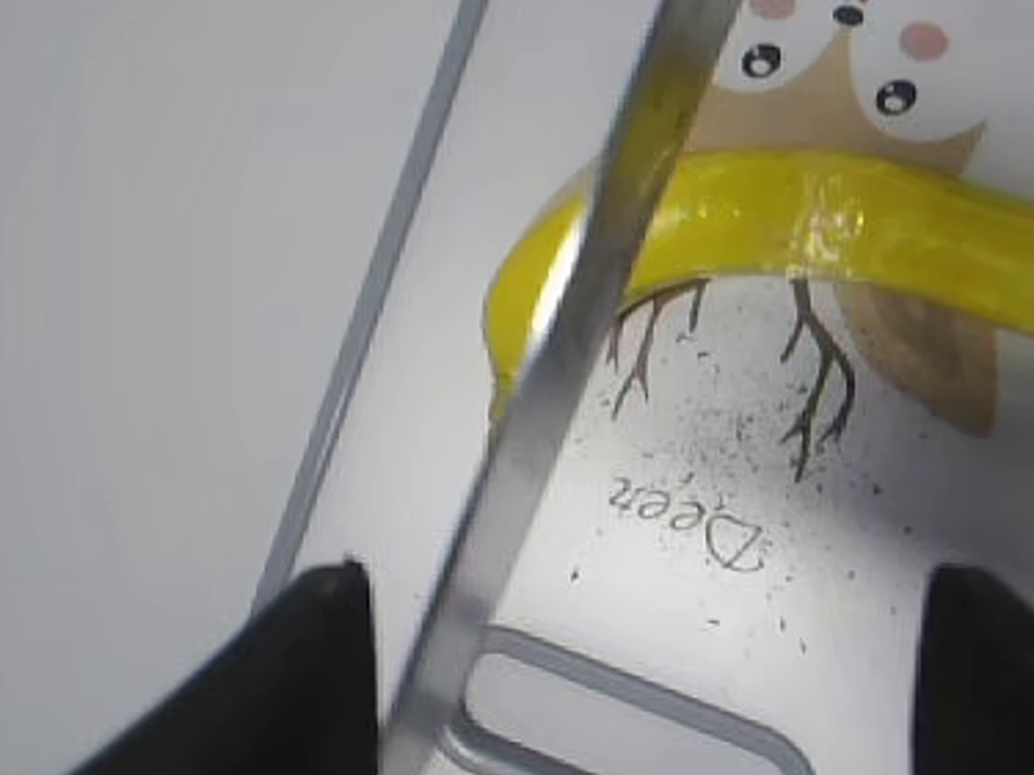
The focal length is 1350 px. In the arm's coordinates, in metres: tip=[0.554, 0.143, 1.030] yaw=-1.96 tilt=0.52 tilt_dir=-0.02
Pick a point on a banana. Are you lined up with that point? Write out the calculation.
Banana: at (969, 246)
Going straight down, the gripper lands at: (814, 545)
Error right in the image ≈ 0.040 m
Error up in the image ≈ 0.076 m
Image right, in the arm's axes = (cos(yaw), sin(yaw)) = (cos(-1.96), sin(-1.96)) = (-0.379, -0.925)
Image up, in the arm's axes = (-sin(yaw), cos(yaw)) = (0.925, -0.379)
Move = error right × image right + error up × image up = 0.040 × (-0.379, -0.925) + 0.076 × (0.925, -0.379) = (0.055, -0.066) m
Goal = tip + move = (0.554, 0.143) + (0.055, -0.066) = (0.609, 0.077) m
Length of the move = √(0.055² + (-0.066)²) = 0.086 m
Lined up (within 0.02 m)? 0.086 ≥ 0.02, so no
